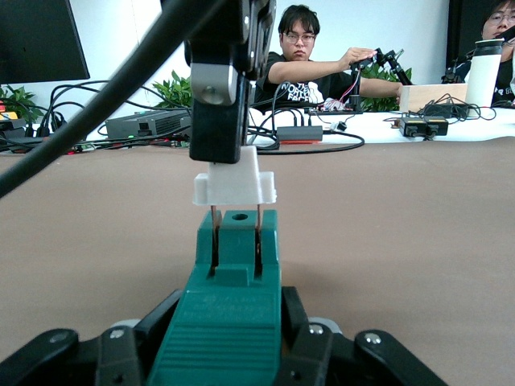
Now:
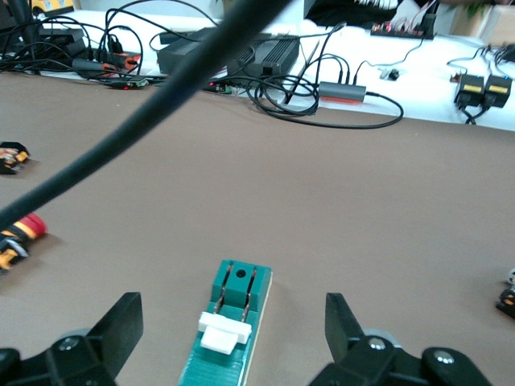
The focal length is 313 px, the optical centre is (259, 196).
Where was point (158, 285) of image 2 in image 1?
[104, 292]
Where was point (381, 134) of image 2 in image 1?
[351, 152]
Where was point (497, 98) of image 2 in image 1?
[439, 126]
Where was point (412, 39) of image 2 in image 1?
[345, 114]
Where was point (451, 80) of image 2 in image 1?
[393, 127]
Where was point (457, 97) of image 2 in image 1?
[405, 129]
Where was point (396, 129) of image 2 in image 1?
[363, 149]
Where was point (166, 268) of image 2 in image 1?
[117, 273]
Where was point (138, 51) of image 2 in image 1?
hidden
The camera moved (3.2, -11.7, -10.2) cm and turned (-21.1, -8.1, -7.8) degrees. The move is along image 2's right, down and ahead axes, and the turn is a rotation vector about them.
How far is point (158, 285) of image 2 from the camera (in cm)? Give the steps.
Same point in image 1: (104, 292)
Lens distortion: small
Without the rotation = (104, 292) rotated by (21.1, 8.1, 7.8) degrees = (157, 155)
Parallax in y = 155 - 285 = -130 px
Pixels from centre = 155 - 196 = -41 px
Depth = (focal length × move down - pixels from centre × move ahead) / parallax = (313 × (-11.7) - (-41) × (-10.2)) / (-130) = (-3662.1 - 418.2) / (-130) = -4080.3 / (-130) = 31.4 cm
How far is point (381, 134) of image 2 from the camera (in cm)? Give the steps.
Same point in image 1: (351, 152)
Lens distortion: small
Without the rotation = (351, 152) rotated by (21.1, 8.1, 7.8) degrees = (433, 35)
Parallax in y = 35 - 134 = -99 px
Pixels from centre = 35 - 196 = -161 px
Depth = (focal length × move down - pixels from centre × move ahead) / parallax = (313 × (-11.7) - (-161) × (-10.2)) / (-99) = (-3662.1 - 1642.2) / (-99) = -5304.3 / (-99) = 53.6 cm
